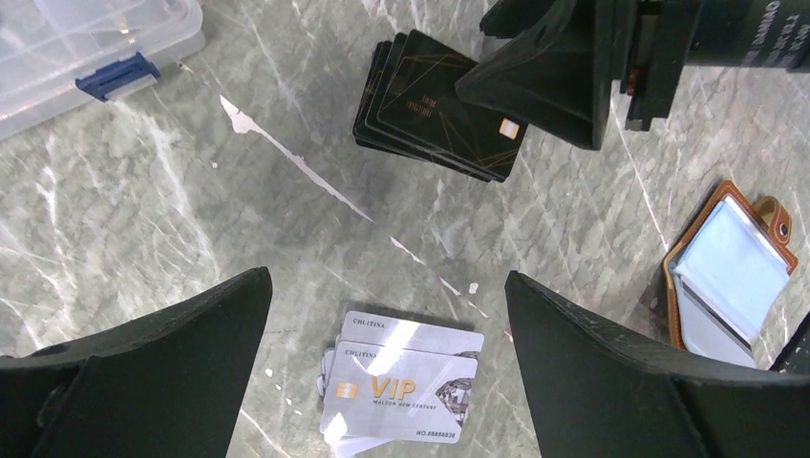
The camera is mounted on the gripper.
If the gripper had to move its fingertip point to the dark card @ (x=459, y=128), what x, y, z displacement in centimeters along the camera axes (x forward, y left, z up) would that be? (7.6, -3.7, 7.4)
